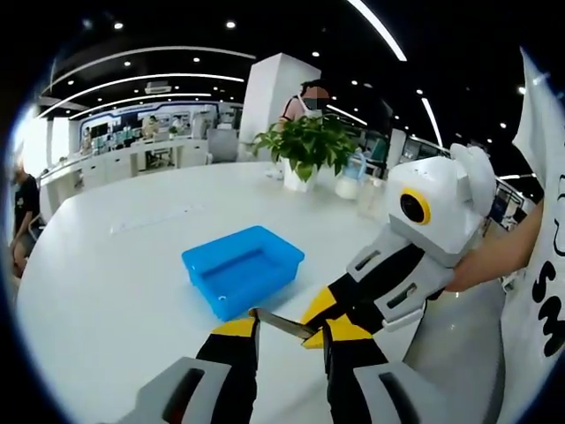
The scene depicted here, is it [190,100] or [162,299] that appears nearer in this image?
[162,299]

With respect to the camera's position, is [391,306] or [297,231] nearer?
[391,306]

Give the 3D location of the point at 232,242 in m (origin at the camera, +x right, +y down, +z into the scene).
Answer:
(-0.109, 0.024, 0.325)

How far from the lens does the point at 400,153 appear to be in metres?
4.743

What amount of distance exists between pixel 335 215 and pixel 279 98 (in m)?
2.786

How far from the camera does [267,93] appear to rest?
2406 mm

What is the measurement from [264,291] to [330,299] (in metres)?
0.145

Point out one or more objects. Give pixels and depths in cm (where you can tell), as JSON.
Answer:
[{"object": "potted plant", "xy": [310, 147], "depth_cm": 56.4}, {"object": "tweezers", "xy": [278, 321]}, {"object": "blue container", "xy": [243, 269], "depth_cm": 32.3}]

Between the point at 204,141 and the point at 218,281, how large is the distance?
2.439 metres

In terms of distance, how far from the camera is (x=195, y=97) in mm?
3843

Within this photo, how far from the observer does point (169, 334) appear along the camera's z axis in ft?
0.602

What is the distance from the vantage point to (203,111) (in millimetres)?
4236

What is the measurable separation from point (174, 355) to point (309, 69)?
3.775 m

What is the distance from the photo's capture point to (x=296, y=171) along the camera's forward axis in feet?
2.238

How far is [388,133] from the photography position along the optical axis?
1.556 m

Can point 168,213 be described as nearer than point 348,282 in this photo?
No

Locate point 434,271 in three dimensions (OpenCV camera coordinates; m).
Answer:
(0.106, 0.032, 0.107)

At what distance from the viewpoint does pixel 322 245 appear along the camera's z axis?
44.2cm
